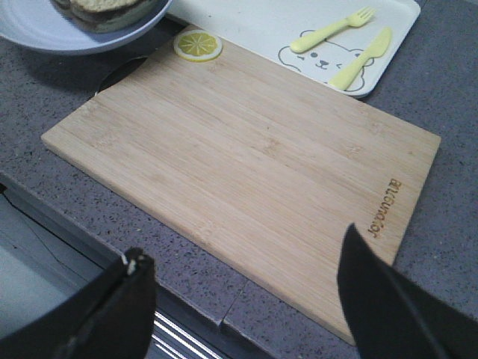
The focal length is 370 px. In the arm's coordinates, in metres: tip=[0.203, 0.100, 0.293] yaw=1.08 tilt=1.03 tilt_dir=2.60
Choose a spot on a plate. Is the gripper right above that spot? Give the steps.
Plate: at (32, 24)
Spot straight below the gripper: below the picture
Gap right in the picture ≈ -0.232 m
Gap up in the picture ≈ 0.357 m
Picture right, in the arm's axes = (cos(yaw), sin(yaw)) = (cos(1.08), sin(1.08)) = (0.471, 0.882)
Picture up, in the arm's axes = (-sin(yaw), cos(yaw)) = (-0.882, 0.471)
Move = gap right × picture right + gap up × picture up = -0.232 × (0.471, 0.882) + 0.357 × (-0.882, 0.471) = (-0.424, -0.036) m
New position = tip + move = (0.203, 0.100) + (-0.424, -0.036) = (-0.221, 0.064) m
Length of the move = √((-0.424)² + (-0.036)²) = 0.426 m
Lined up (within 0.02 m)? 0.426 ≥ 0.02, so no
